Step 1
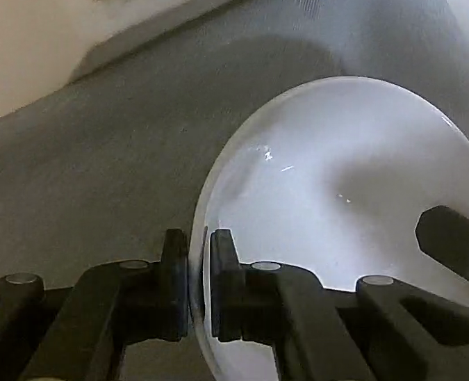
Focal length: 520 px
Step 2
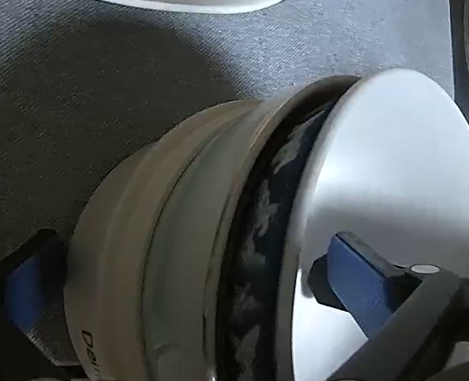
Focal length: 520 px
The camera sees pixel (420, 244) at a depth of 182mm.
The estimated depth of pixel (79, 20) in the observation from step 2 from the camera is 155mm.
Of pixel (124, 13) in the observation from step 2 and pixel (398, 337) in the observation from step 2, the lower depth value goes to pixel (398, 337) in the observation from step 2.
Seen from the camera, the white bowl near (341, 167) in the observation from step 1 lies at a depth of 182mm.
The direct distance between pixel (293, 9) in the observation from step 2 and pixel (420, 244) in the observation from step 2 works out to 115mm.
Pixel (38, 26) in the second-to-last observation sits 171mm from the camera.
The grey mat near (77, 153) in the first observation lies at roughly 181mm from the camera.
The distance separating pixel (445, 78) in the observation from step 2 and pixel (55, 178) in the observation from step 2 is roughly 227mm.
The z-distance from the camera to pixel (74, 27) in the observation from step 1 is 144mm.
